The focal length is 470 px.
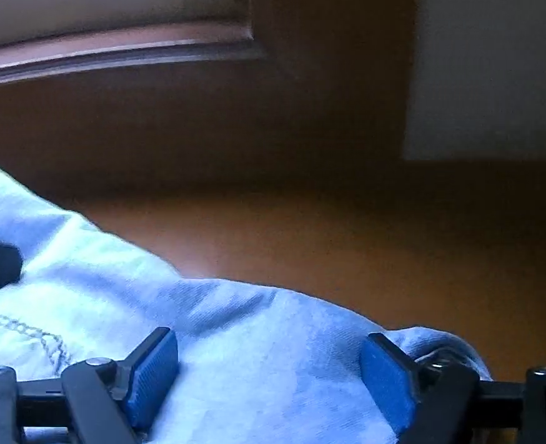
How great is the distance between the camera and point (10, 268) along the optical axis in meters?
0.166

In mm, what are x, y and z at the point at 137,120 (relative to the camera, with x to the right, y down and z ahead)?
(-88, -67, 290)

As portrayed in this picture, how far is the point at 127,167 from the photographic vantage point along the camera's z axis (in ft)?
0.997

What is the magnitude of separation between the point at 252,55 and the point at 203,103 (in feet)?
0.144

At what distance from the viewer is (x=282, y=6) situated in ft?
0.933

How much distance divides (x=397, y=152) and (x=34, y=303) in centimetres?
27.6

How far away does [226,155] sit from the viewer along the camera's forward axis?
0.311 meters

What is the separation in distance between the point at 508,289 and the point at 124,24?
0.342 metres

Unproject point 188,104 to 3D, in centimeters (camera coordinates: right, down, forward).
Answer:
(-5.5, -7.6, 29.1)

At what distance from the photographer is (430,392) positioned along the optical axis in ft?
0.296

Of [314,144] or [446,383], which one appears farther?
[314,144]

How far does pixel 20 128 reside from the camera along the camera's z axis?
0.280 meters

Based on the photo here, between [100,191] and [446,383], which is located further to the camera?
[100,191]

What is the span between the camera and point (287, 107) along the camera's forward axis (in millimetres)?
302

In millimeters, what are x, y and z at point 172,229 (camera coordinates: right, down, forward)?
(-62, 4, 282)

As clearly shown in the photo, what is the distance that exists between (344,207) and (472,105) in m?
0.141

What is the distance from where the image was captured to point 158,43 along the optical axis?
30.1 cm

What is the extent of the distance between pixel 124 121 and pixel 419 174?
0.213 metres

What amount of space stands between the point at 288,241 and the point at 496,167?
19.7 centimetres

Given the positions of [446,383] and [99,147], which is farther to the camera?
[99,147]

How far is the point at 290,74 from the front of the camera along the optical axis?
29.3cm
